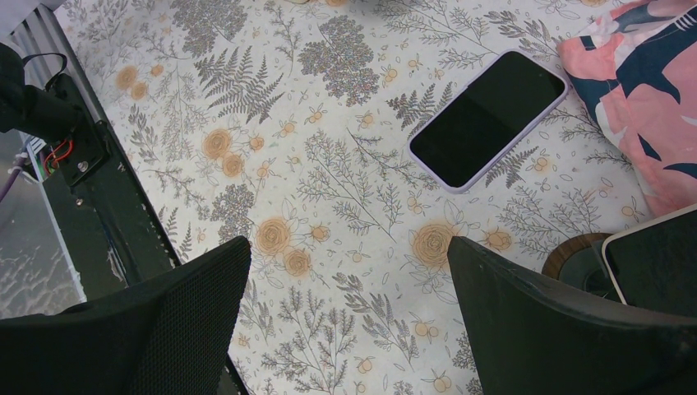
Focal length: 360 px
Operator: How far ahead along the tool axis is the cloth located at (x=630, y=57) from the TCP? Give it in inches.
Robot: 8.0 inches.
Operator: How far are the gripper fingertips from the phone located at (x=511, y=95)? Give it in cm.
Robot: 27.4 centimeters.
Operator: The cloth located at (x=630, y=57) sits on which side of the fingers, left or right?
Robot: Right.
